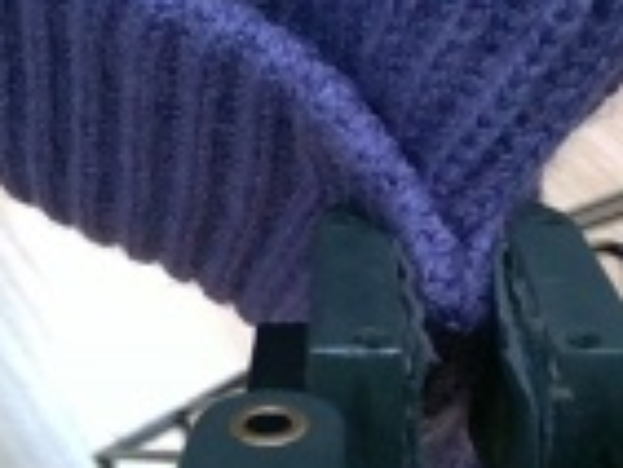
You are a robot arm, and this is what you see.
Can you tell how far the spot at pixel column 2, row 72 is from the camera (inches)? Somewhere near 6.2 inches.
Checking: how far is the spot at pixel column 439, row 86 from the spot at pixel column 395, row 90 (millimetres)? roughly 8 millimetres
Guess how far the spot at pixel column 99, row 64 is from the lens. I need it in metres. I'd say 0.139 metres.
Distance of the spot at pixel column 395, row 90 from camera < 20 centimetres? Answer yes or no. Yes.
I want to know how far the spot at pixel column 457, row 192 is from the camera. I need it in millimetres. About 109 millimetres from the camera.
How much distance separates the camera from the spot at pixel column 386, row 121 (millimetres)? I'd say 115 millimetres.
